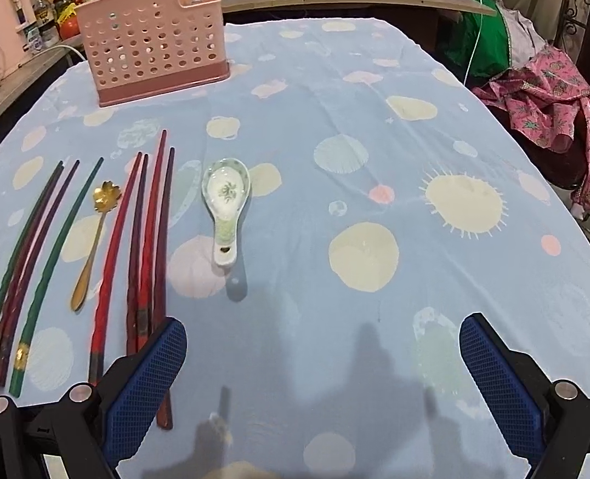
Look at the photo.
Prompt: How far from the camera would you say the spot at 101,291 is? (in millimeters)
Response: roughly 203 millimeters

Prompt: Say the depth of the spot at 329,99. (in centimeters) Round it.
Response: roughly 33 centimeters

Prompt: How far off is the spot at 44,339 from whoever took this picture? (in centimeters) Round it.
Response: roughly 18 centimeters

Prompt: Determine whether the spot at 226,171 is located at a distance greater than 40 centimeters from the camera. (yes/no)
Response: no

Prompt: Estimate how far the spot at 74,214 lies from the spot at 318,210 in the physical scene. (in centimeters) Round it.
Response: roughly 21 centimeters

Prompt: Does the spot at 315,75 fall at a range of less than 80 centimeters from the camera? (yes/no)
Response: yes

